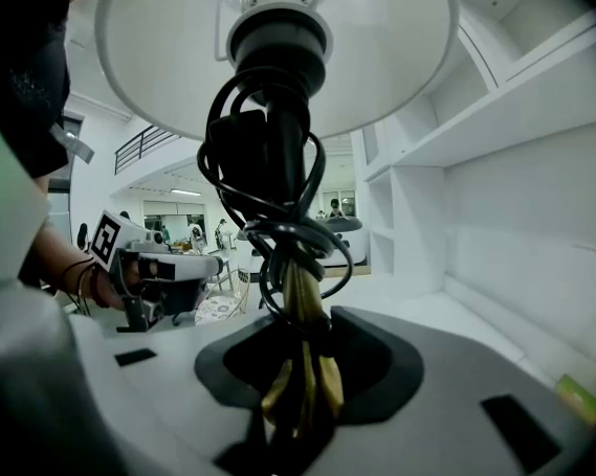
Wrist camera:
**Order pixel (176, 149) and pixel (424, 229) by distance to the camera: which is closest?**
Pixel (424, 229).

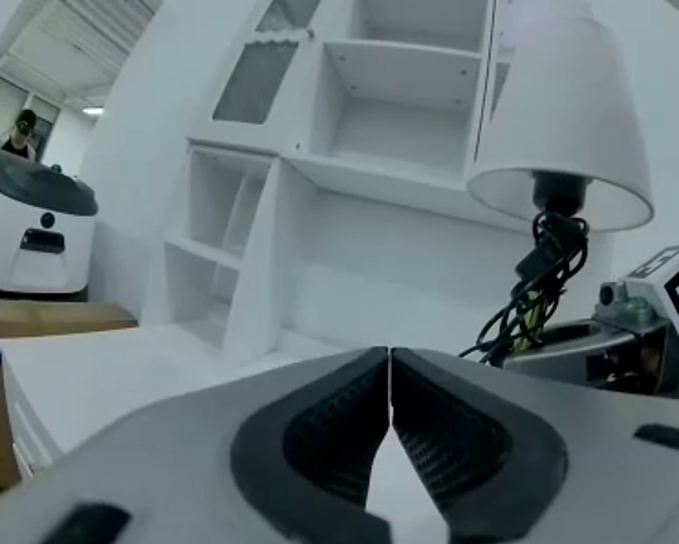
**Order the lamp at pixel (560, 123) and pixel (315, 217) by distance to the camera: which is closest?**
The lamp at pixel (560, 123).

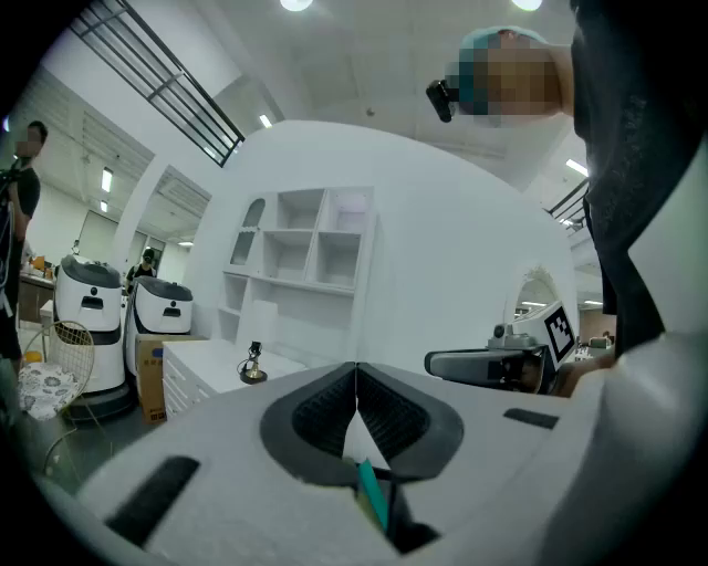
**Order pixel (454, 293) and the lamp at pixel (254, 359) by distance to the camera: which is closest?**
The lamp at pixel (254, 359).

